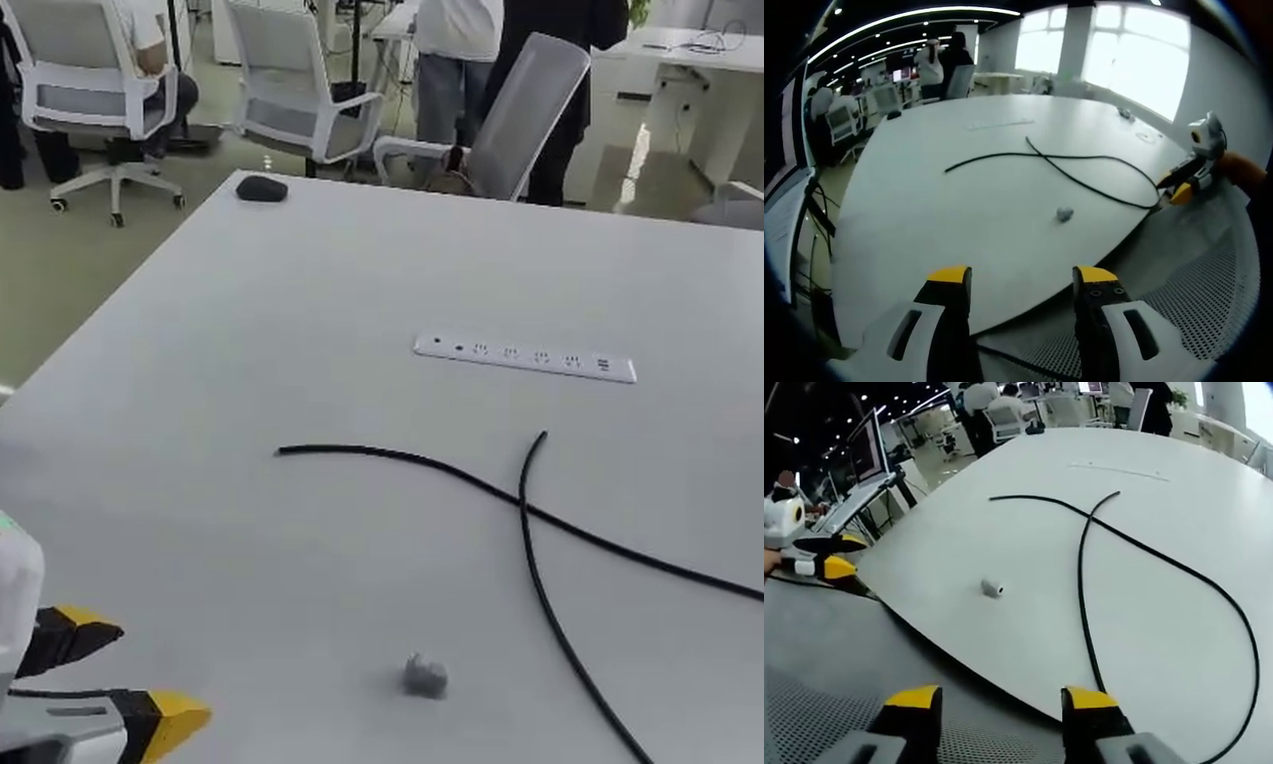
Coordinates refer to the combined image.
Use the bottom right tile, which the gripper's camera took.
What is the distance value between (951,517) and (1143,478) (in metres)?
0.487

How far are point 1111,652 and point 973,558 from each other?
10.46 inches

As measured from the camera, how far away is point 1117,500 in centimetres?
39.1

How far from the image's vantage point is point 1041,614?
26.3cm

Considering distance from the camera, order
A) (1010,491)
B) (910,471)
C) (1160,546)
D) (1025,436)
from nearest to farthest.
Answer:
(1160,546), (1010,491), (1025,436), (910,471)

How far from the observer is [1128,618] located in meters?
0.228

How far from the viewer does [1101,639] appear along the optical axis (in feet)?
0.728

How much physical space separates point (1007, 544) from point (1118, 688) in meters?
0.282

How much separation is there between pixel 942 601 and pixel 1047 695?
0.695 feet

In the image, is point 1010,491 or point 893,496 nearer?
point 1010,491

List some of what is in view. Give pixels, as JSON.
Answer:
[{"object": "mesh chair seat", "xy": [809, 737]}]

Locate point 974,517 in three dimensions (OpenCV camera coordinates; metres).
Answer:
(-0.097, -0.126, 0.470)

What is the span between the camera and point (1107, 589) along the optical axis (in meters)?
0.263

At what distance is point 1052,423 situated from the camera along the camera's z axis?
9.346 feet

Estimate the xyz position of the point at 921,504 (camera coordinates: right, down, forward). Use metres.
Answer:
(-0.320, -0.238, 0.649)

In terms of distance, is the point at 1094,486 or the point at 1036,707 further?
the point at 1094,486

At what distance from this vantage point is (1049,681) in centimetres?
20.5

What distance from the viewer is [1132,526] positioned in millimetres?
332
